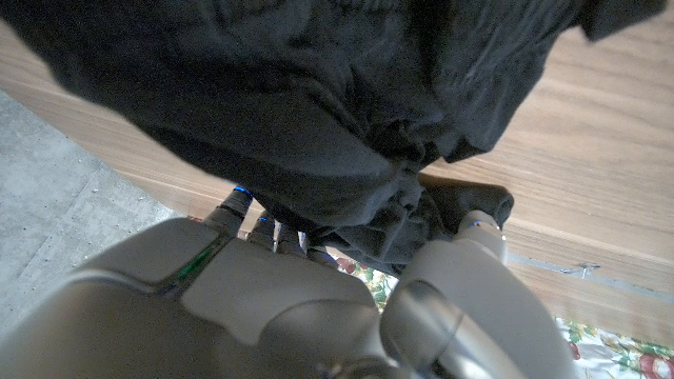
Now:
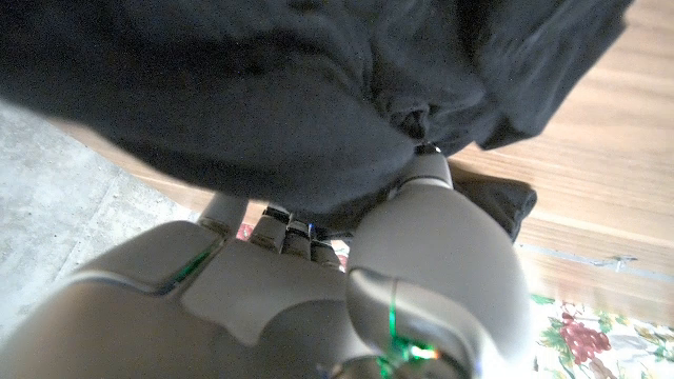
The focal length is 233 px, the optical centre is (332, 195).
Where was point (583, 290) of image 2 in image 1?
[555, 299]
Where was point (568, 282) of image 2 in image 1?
[541, 291]
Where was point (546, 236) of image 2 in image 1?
[520, 243]
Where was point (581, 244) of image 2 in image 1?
[552, 252]
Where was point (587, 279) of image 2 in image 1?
[557, 288]
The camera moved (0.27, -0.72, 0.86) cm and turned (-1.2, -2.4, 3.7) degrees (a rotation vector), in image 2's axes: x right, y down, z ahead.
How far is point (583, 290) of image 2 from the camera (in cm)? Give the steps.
In image 1: (555, 299)
Lens distortion: small, but non-square pixels can throw off triangulation
Depth ≈ 27.5 cm
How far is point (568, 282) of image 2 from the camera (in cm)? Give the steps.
In image 1: (541, 291)
Lens distortion: small
With the camera's turn undone = (541, 291) rotated by (1.2, 2.4, -3.7) degrees = (563, 275)
Parallax in y = 275 − 282 = -7 px, too small to triangulate
Depth ≈ 26.3 cm
